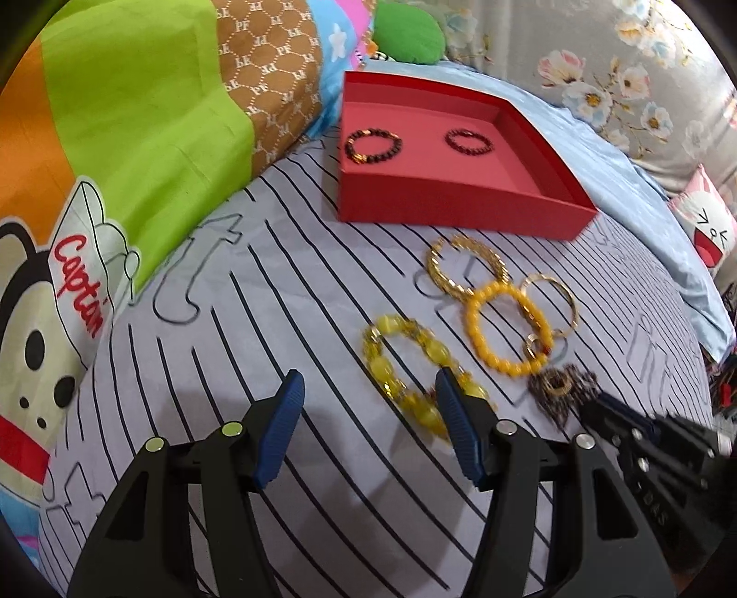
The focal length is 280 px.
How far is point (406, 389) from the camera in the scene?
13.5cm

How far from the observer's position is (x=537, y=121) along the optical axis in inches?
19.26

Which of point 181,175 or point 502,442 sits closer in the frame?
point 502,442

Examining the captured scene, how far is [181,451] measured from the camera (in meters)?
0.066

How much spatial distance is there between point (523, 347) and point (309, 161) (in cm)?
24.2

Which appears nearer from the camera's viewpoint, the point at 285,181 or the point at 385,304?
the point at 385,304

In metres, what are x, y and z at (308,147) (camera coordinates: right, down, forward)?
(-0.063, -0.162, 0.268)

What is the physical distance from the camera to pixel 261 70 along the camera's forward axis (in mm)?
190

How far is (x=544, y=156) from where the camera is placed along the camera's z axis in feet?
0.848

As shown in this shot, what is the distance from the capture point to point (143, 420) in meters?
0.100

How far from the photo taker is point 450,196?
18.5 cm

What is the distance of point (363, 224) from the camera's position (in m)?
0.204

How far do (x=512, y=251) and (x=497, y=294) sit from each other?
0.222 ft

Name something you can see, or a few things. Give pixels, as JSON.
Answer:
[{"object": "chunky yellow stone bracelet", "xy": [414, 377]}]

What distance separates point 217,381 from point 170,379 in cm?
2.8

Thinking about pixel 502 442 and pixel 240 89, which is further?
pixel 240 89

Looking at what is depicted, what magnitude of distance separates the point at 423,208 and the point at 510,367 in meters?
0.123

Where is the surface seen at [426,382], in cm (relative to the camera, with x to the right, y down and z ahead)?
(3.0, 4.3, 13.9)
